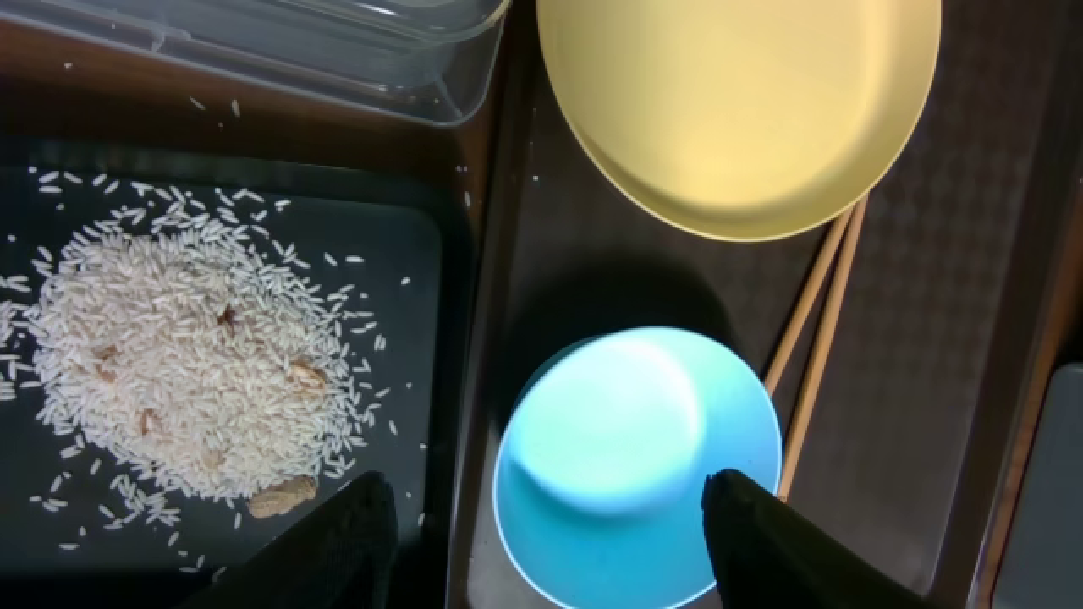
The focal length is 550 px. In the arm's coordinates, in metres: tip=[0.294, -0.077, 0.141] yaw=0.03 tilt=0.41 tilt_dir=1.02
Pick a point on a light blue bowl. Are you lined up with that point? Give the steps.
Light blue bowl: at (645, 413)
Where the gripper would land: (462, 345)
Gap right in the picture ≈ 0.086 m
Gap up in the picture ≈ -0.035 m
Picture right, in the arm's axes = (cos(yaw), sin(yaw)) = (cos(0.03), sin(0.03)) = (1.000, 0.030)
Picture up, in the arm's axes = (-sin(yaw), cos(yaw)) = (-0.030, 1.000)
Move = gap right * picture right + gap up * picture up = 0.086 * (1.000, 0.030) + (-0.035) * (-0.030, 1.000) = (0.087, -0.032) m
Goal = tip + move = (0.294, -0.077) + (0.087, -0.032) = (0.381, -0.109) m
Distance to move = sqrt(0.087^2 + (-0.032)^2) = 0.093 m
Lined up (within 0.02 m)? 0.093 >= 0.02, so no
